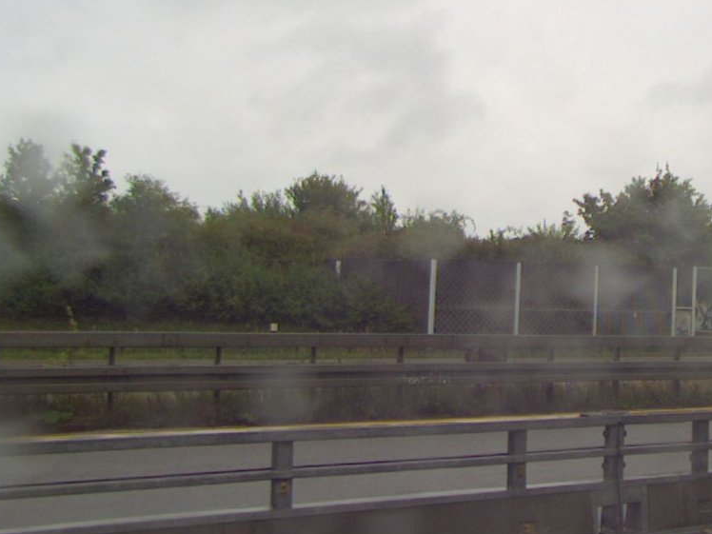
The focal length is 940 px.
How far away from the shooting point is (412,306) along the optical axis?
39.6 metres

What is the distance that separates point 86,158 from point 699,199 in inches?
1186

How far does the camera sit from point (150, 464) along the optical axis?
852cm

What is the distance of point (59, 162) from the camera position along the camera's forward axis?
38846mm

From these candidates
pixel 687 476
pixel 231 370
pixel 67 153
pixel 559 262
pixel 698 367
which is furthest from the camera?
pixel 559 262

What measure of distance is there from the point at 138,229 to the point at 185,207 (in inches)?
106

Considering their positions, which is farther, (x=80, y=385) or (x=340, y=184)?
(x=340, y=184)

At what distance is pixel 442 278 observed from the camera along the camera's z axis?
1569 inches

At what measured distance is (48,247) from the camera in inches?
1448

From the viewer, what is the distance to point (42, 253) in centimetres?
3635

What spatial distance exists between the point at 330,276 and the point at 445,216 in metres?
8.78

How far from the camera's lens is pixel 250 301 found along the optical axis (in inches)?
1519

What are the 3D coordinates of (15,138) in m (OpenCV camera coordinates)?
(-12.45, -4.54, 37.25)

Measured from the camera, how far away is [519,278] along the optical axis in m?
41.0

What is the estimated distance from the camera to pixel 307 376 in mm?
12971

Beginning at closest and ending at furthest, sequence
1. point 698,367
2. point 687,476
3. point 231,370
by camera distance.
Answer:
point 687,476, point 231,370, point 698,367

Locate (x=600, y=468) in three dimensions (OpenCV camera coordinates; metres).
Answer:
(1.62, 1.29, 6.01)

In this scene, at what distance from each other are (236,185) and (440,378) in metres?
41.1

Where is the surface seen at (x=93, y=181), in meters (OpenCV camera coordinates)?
(-10.10, -3.16, 38.79)

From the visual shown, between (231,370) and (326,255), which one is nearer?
(231,370)

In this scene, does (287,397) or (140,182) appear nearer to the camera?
(287,397)

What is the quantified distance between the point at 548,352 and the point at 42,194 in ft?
91.1

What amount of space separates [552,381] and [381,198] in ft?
104
